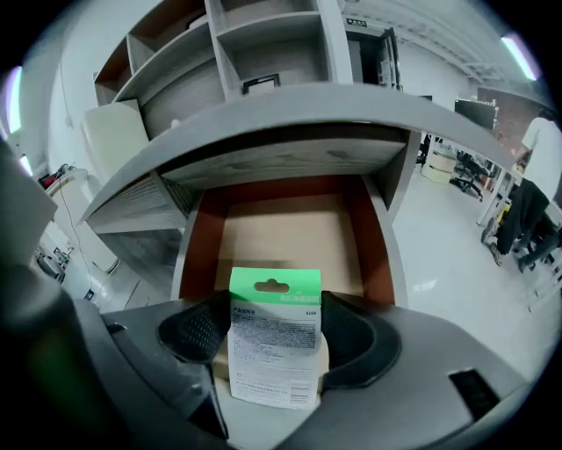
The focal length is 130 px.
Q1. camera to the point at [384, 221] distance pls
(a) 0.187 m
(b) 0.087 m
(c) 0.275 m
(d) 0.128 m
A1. b

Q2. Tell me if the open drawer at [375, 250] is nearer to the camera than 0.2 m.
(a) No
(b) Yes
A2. b

